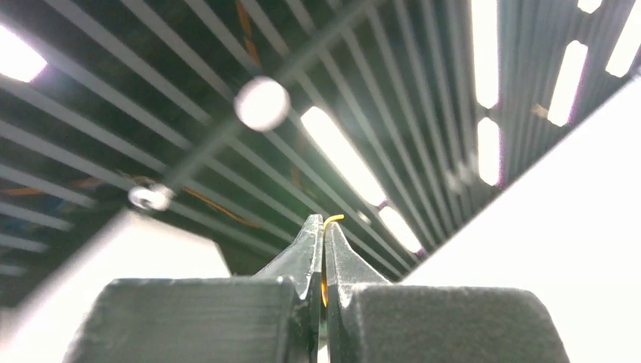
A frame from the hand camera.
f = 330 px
Point (588, 318) further away than point (177, 307)? True or false? True.
How far from point (588, 318) is point (609, 212)? Tell me briefly. Best guess: 22 cm.
What depth would a depth sensor at the camera report for point (584, 156)? Answer in a sentence. It's roughly 74 cm from the lens.
Next, the distance between point (177, 307) and point (553, 247). Tell me briefly. ~80 cm
